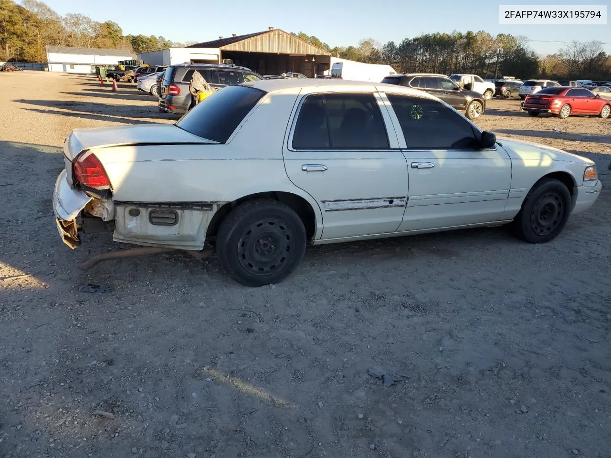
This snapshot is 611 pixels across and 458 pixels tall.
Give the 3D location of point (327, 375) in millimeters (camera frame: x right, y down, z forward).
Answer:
(142, 941, 2926)

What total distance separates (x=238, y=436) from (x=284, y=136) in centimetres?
234

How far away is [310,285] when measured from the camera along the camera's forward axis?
13.5 feet

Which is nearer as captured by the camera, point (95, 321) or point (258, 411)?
point (258, 411)

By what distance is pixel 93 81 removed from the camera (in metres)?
46.8

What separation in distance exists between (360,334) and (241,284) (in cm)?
118

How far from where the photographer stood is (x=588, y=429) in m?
2.56

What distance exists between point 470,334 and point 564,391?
725 mm

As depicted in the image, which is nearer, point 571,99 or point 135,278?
point 135,278

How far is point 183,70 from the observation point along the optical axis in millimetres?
14477

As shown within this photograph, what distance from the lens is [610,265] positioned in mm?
4770

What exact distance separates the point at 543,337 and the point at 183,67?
45.1ft

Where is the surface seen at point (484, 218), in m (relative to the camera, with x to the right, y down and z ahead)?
(1.91, -0.11, 4.87)

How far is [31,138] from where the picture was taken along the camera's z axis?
36.9 feet

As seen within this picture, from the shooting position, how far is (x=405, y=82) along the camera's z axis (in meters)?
17.0

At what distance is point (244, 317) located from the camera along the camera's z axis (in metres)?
3.54

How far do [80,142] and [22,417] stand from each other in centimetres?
208

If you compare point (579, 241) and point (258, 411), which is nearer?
point (258, 411)

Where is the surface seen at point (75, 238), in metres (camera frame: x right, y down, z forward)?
(-1.82, 0.08, 3.62)

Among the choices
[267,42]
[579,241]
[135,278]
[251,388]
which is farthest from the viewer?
[267,42]

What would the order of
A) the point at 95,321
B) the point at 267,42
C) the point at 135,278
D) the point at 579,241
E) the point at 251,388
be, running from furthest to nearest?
the point at 267,42, the point at 579,241, the point at 135,278, the point at 95,321, the point at 251,388

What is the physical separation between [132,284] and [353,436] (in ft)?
7.85

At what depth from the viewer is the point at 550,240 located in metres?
5.37
